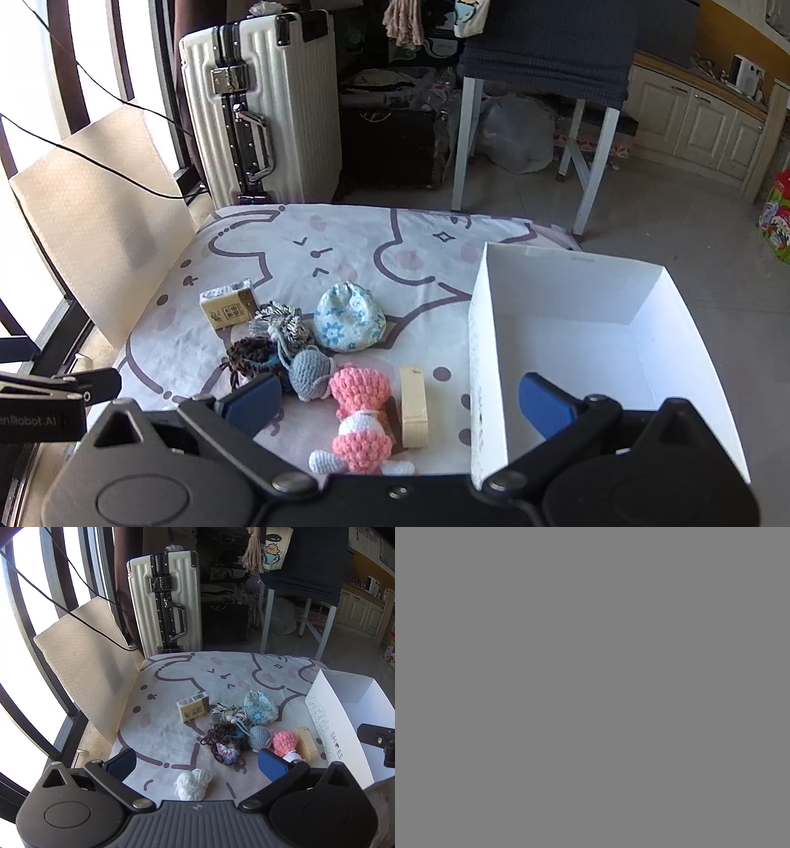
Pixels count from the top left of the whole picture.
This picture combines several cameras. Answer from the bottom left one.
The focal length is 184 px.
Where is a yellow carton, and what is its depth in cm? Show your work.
Location: (194, 709)
Edge pixels: (179, 712), (209, 700)
Size in the image = sqrt((209 - 179)^2 + (712 - 700)^2) = 32 px
True size ≈ 7.5 cm
Depth = focal length * true size / size in the image = 184 * 7.5 / 32 = 43.1 cm
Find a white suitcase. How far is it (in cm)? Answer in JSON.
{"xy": [164, 603], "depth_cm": 52.9}
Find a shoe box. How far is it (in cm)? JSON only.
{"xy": [345, 715], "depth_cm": 28.7}
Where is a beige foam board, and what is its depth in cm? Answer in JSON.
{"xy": [84, 660], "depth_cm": 35.8}
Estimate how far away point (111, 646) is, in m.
0.468
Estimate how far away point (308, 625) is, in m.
0.930
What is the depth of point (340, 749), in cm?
29.9
